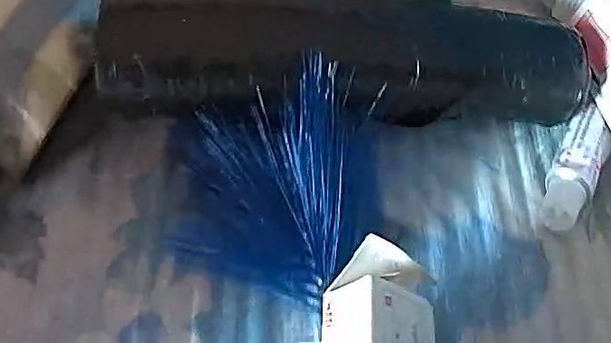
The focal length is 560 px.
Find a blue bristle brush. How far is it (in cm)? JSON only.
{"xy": [280, 176], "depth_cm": 13.8}
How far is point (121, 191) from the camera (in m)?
0.153
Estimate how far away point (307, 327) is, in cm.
13.7
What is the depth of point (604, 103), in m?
0.169
